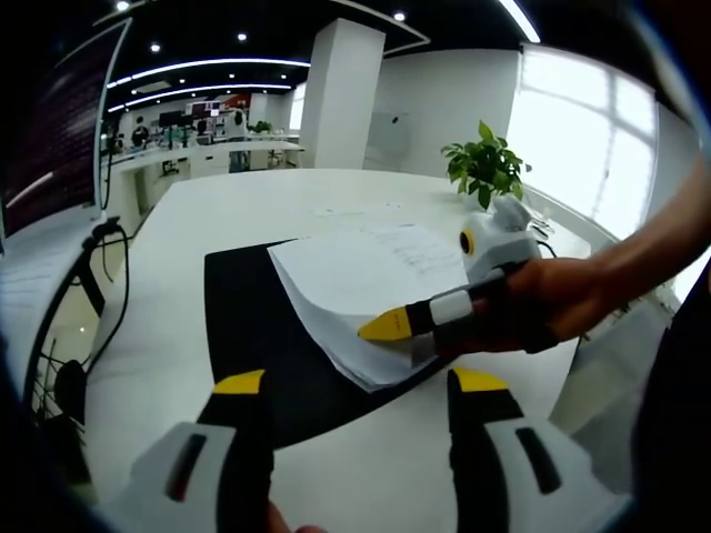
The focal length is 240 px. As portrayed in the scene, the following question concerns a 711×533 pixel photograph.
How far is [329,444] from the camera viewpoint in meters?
0.147

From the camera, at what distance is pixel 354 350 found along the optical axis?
23.0 cm

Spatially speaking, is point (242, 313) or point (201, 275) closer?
point (242, 313)

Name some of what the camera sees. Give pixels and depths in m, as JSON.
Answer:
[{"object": "potted plant", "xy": [486, 167], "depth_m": 0.787}, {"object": "lifted page", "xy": [346, 279], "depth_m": 0.332}, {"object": "folder", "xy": [246, 322], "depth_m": 0.240}]

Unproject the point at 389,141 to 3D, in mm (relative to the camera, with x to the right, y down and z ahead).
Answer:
(463, -1880, 3145)

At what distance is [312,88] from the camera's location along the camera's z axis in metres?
2.334

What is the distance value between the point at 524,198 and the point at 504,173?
66.99 inches

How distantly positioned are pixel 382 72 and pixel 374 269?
4.226 meters

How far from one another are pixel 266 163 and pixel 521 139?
4.614 metres

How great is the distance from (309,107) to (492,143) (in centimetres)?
261.6

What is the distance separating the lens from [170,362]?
0.168 metres

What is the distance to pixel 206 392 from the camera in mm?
158

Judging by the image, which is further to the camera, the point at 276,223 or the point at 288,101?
the point at 288,101

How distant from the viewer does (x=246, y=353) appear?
206 millimetres

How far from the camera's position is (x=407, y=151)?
299.6cm

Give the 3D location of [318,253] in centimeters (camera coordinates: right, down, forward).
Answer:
(-6.6, -2.1, 38.2)

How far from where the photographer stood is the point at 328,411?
0.173 metres

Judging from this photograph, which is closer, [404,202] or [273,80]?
[404,202]
